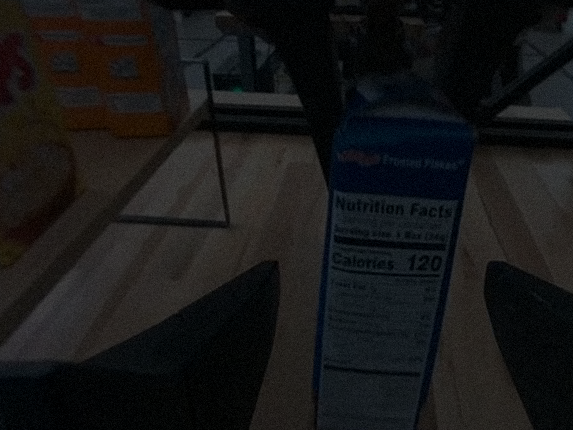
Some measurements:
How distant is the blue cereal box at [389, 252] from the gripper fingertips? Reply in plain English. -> Distance from the fingertips to the blue cereal box at [389, 252]: 0.7 inches.
